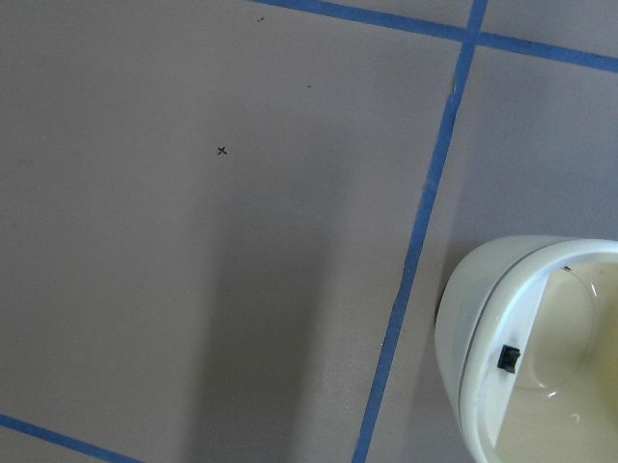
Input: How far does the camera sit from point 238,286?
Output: 36.2 cm
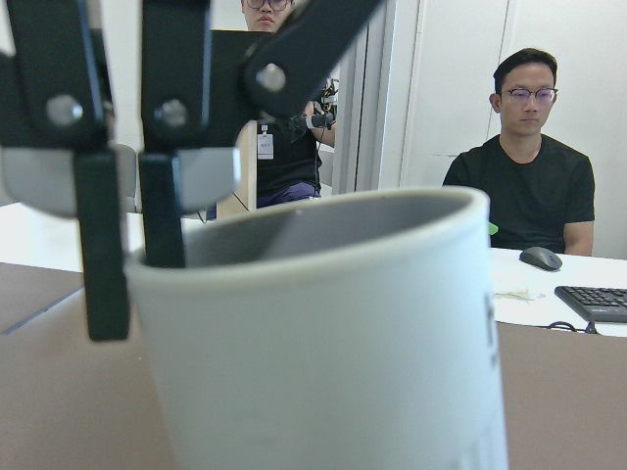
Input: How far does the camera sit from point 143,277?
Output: 10.1 cm
